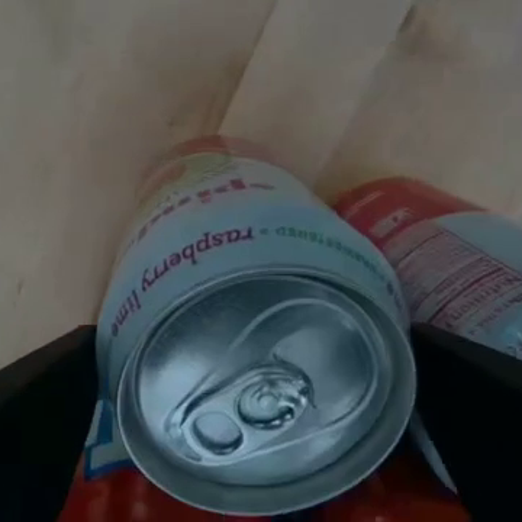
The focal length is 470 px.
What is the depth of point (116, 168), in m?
0.191
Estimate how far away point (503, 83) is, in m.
0.188
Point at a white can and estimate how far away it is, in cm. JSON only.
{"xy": [254, 348], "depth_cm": 9.0}
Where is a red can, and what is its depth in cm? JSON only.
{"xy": [464, 276], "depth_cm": 11.5}
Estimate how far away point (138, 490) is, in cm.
10.8
